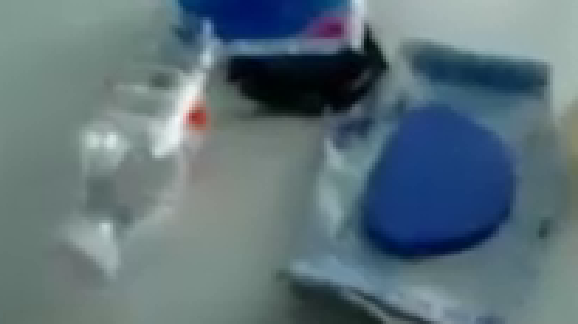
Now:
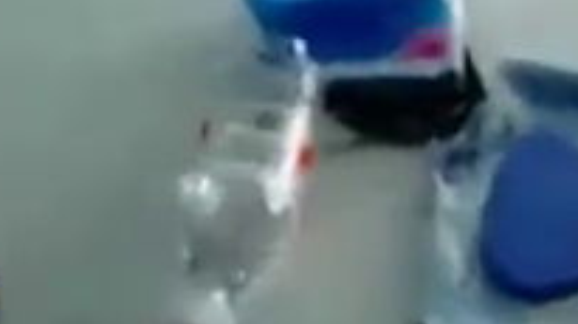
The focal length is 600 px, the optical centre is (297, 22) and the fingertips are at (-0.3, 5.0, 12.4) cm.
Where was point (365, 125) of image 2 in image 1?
[268, 97]
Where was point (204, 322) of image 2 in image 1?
[89, 248]
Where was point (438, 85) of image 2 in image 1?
[337, 62]
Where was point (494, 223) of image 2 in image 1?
[378, 186]
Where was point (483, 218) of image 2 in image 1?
[368, 181]
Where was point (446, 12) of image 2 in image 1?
out of view
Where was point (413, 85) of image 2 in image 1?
[313, 62]
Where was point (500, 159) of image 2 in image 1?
[392, 129]
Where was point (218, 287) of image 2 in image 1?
[105, 220]
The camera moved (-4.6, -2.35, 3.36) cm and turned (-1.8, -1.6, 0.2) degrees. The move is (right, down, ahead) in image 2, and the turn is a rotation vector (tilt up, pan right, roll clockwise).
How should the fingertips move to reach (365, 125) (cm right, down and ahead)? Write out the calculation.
Same point in image 1: (268, 97)
Lens distortion: small
With the camera's turn undone = (268, 97) rotated by (1.8, 1.6, -0.2) degrees = (285, 78)
Parallax in x = 285 - 365 = -80 px
Pixels from centre = 285 - 297 = -12 px
Depth = (focal length * move right - pixels from centre * move ahead) / parallax = (600 * (-4.6) - (-12) * 3.36) / (-80) = (-2760 - (-40.32)) / (-80) = -2719.68 / (-80) = 34.0 cm
Right of the camera = (x - centre x) * depth / focal length = (365 - 297) * 34.0 / 600 = 3.9 cm
Down from the camera = (y - centre y) * depth / focal length = (125 - 22) * 34.0 / 600 = 5.8 cm
Offset = (right, down, depth) - fingertips = (3.9, 5.8, 34.0) - (-0.3, 5.0, 12.4) = (4.2, 0.8, 21.6) cm
Between the fingers? no
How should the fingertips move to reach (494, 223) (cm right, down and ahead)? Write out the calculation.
Same point in image 1: (378, 186)
Lens distortion: too large to triangulate
Depth by eye ~ 26.8 cm
Right of the camera ~ 9.6 cm
Down from the camera ~ 9.8 cm
Offset = (right, down, depth) - fingertips = (9.6, 9.8, 26.8) - (-0.3, 5.0, 12.4) = (9.9, 4.8, 14.4) cm
Between the fingers? no
